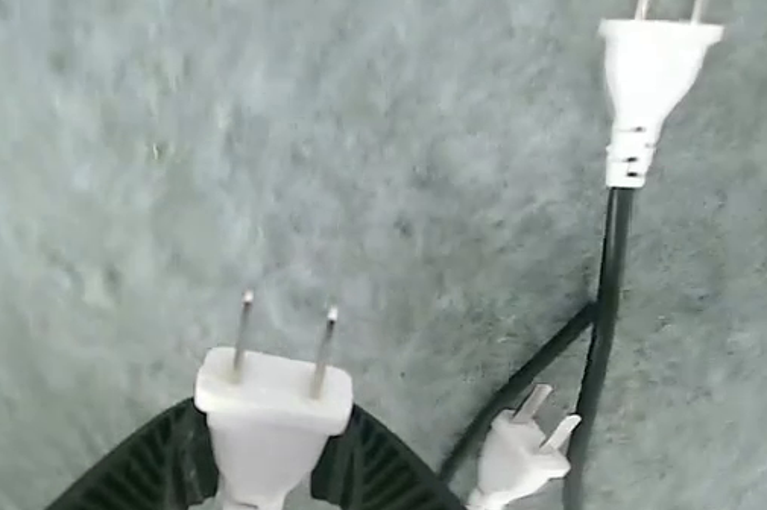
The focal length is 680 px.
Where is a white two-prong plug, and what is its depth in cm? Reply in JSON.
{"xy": [272, 398], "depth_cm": 11.8}
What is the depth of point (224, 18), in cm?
16.4
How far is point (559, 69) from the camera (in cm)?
17.5
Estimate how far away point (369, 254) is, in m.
0.190
